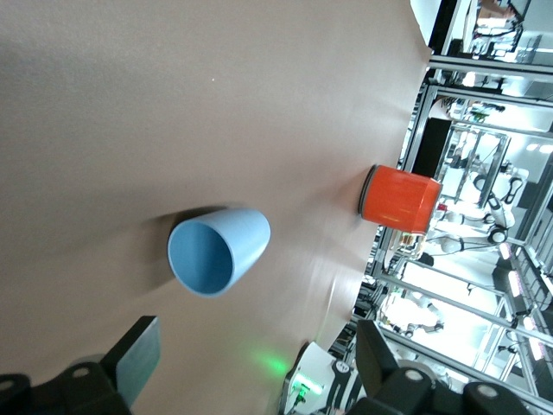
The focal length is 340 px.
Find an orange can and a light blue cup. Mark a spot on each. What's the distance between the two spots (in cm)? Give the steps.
Orange can: at (398, 201), depth ≈ 95.3 cm
Light blue cup: at (213, 246), depth ≈ 37.5 cm
Difference in the image plane ≈ 41.9 cm
Depth difference = 95.3 − 37.5 = 57.8 cm
Total distance = √(difference in the image plane² + depth difference²) = √(41.9² + 57.8²) = 71.4 cm
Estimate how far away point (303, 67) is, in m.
0.473
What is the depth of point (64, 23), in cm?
19.9
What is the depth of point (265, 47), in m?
0.382
